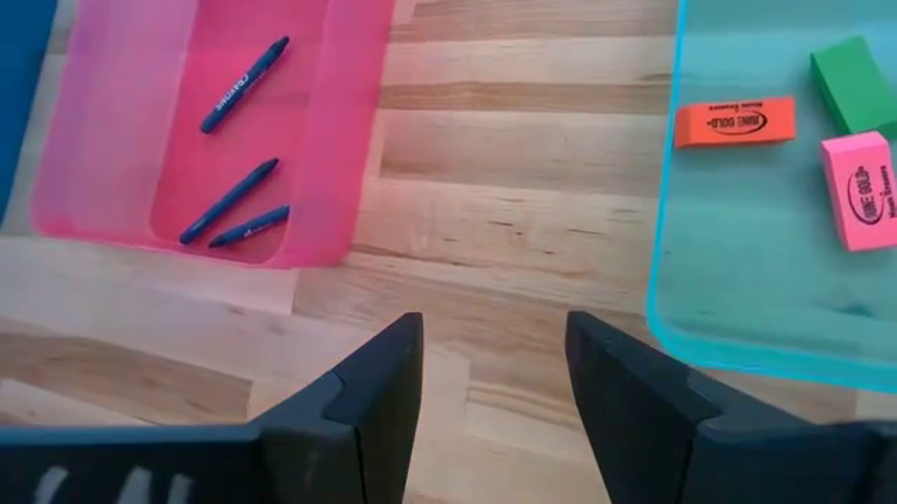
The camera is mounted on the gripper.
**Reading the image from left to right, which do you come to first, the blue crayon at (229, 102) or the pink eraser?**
the blue crayon

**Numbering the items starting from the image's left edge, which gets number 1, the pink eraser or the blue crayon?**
the blue crayon

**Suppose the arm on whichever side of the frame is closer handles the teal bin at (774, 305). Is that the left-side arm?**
no

